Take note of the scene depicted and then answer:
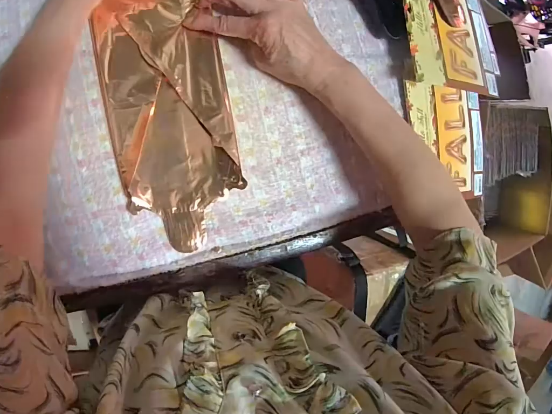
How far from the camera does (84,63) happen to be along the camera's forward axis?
0.913ft

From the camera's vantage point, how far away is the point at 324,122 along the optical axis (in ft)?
1.209

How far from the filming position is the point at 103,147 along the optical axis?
11.71 inches

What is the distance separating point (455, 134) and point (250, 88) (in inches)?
11.93

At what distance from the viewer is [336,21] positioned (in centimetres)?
35.5

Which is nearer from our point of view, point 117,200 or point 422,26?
point 117,200

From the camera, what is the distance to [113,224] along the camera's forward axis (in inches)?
12.21

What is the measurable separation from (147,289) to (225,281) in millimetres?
84

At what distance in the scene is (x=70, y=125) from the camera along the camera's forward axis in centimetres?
28.2

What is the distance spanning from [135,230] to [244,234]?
4.48 inches

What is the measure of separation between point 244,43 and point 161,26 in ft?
0.302

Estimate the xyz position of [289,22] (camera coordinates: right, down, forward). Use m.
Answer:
(0.020, -0.176, 0.285)

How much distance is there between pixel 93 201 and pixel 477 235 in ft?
1.292

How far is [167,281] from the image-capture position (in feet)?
1.077

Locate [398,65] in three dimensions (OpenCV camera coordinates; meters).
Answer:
(0.164, -0.179, 0.382)

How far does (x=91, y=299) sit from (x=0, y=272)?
0.171m

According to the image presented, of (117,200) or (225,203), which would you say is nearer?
(117,200)

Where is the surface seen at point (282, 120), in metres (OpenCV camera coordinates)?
(0.009, -0.094, 0.354)

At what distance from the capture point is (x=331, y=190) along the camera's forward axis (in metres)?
0.381

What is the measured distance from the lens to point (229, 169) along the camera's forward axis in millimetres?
338
